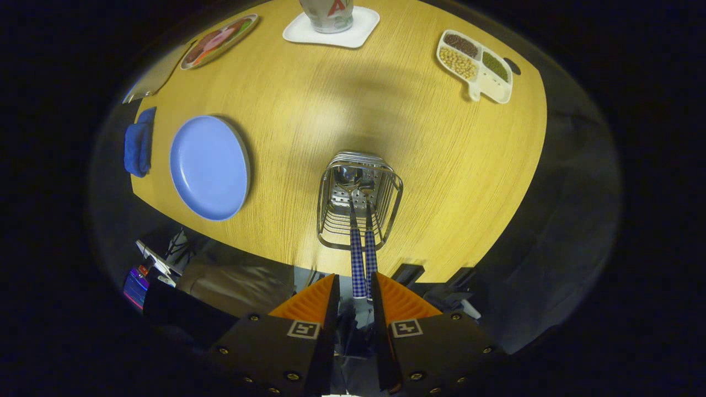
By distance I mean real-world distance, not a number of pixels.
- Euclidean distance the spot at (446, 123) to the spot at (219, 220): 425 millimeters
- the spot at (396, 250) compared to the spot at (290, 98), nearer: the spot at (290, 98)
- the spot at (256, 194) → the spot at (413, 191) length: 258 millimeters
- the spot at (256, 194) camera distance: 271 millimeters
